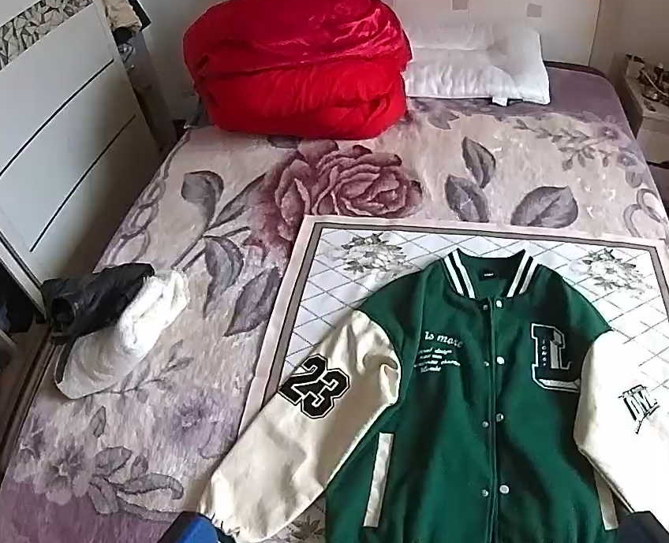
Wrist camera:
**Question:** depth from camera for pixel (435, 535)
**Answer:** It's 2.2 feet away.

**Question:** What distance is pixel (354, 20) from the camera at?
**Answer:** Pixel (354, 20) sits about 4.5 feet away.

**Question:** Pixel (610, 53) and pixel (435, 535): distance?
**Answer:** Approximately 6.6 feet.

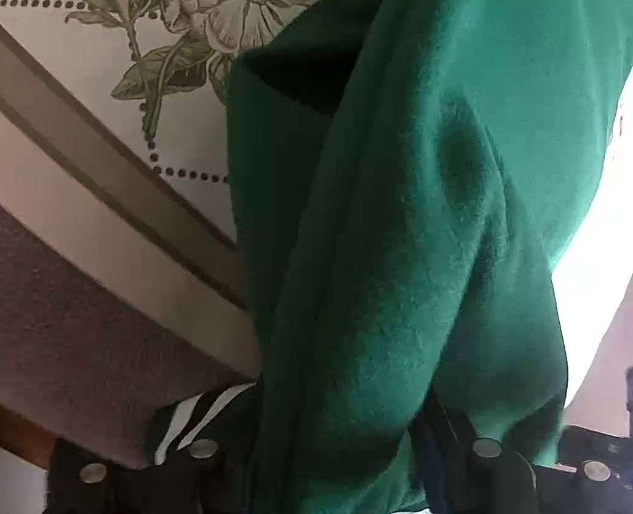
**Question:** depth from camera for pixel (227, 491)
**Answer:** It's 0.2 feet away.

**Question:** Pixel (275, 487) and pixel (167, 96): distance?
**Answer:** Approximately 0.4 feet.

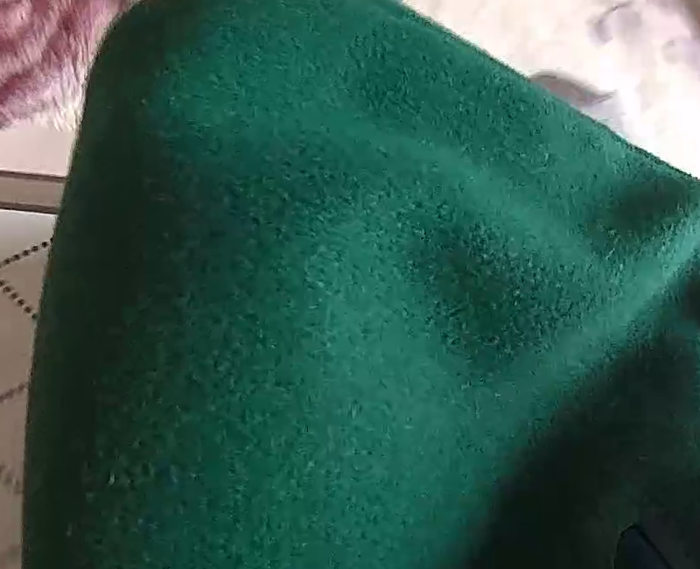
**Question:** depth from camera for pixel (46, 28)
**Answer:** It's 0.7 feet away.

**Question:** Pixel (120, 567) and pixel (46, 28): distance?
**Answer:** Approximately 0.9 feet.

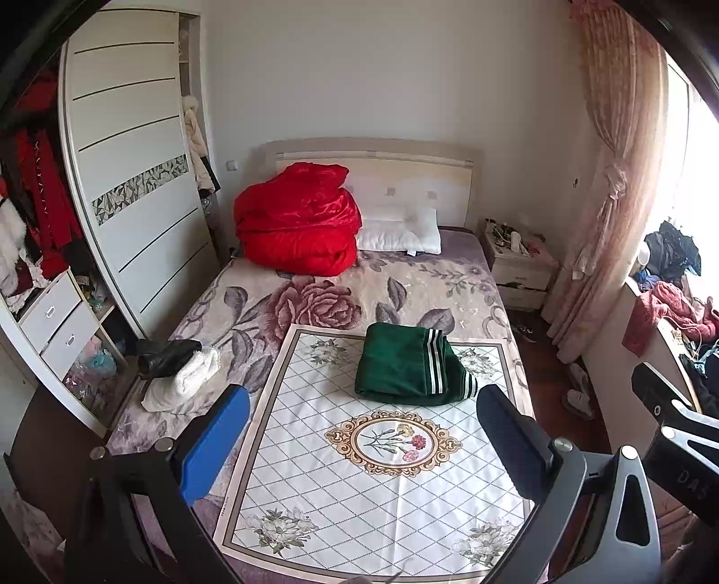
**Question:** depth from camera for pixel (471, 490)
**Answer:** It's 2.1 feet away.

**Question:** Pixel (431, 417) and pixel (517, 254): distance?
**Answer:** Approximately 4.6 feet.

